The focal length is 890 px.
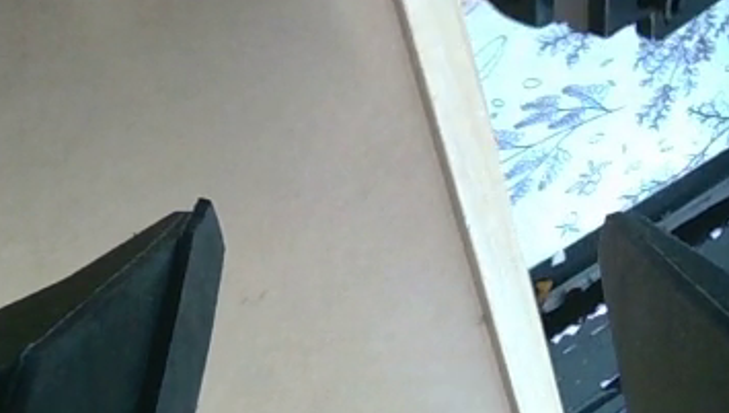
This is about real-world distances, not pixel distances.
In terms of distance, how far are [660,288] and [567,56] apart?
0.177 metres

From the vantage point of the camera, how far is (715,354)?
3.68 inches

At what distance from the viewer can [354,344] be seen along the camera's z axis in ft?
0.950

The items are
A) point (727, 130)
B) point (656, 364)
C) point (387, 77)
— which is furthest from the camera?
point (727, 130)

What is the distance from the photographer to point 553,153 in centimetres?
29.4

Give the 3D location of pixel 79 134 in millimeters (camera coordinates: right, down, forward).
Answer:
(-71, -19, 225)

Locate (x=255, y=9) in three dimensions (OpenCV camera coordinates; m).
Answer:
(-0.028, -0.052, 0.230)

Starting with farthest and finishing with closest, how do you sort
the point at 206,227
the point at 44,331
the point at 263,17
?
the point at 263,17 > the point at 206,227 > the point at 44,331

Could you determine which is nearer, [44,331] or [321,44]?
[44,331]

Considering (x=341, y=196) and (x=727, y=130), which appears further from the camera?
(x=727, y=130)

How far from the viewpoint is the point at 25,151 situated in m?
0.222

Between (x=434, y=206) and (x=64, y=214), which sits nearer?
(x=64, y=214)

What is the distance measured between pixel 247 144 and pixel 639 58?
0.452 ft

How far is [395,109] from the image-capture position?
0.856ft

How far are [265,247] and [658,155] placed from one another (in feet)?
0.487

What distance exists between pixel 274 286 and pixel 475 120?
7.8 cm

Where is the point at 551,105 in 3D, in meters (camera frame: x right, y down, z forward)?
(0.061, -0.033, 0.285)

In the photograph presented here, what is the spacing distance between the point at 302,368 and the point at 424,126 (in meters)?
0.085

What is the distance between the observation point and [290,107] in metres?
0.246

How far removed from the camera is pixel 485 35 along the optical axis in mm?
263

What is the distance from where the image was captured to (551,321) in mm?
331

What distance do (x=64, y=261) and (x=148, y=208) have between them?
25mm

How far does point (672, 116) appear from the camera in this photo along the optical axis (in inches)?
12.16
